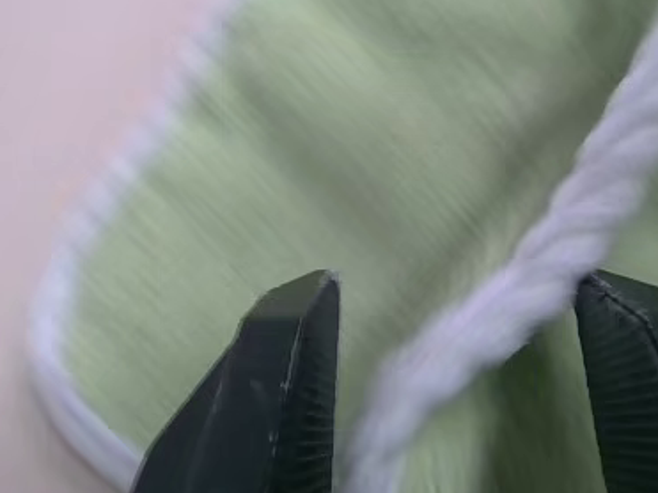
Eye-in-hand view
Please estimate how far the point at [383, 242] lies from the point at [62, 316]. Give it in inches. 3 inches
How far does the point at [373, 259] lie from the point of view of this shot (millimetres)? 135 millimetres
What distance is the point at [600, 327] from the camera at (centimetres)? 9 centimetres
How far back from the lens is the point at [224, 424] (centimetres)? 7 centimetres
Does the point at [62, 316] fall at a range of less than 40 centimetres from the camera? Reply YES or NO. YES
